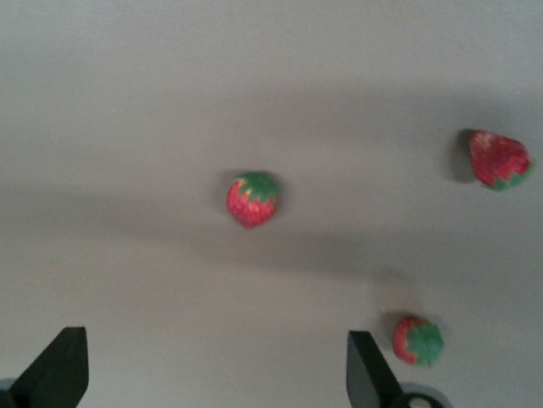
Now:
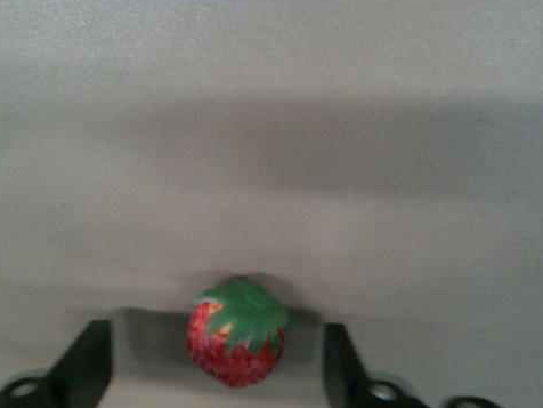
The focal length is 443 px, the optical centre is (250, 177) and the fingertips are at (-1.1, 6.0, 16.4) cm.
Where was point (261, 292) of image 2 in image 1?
[266, 177]
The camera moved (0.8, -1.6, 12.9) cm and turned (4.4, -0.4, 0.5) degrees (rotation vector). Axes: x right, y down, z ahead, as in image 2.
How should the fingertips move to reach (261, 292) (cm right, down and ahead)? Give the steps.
Same point in image 1: (266, 177)
Lens distortion: small
Without the rotation = (266, 177) rotated by (-4.4, 0.4, -0.5) degrees = (269, 211)
Parallax in y = 211 - 292 = -81 px
Pixels from centre = 211 - 177 = 34 px
Depth = (focal length × move down - pixels from centre × move ahead) / parallax = (443 × (-1.6) - 34 × 12.9) / (-81) = (-708.8 - 438.6) / (-81) = -1147.4 / (-81) = 14.2 cm
Right of the camera = (x - centre x) × depth / focal length = (261 - 250) × 14.2 / 443 = 0.4 cm
Down from the camera = (y - centre y) × depth / focal length = (292 - 177) × 14.2 / 443 = 3.7 cm
Offset = (right, down, depth) - fingertips = (0.4, 3.7, 14.2) - (-1.1, 6.0, 16.4) = (1.5, -2.3, -2.2) cm
If I closed now, would that point be between the fingertips? no
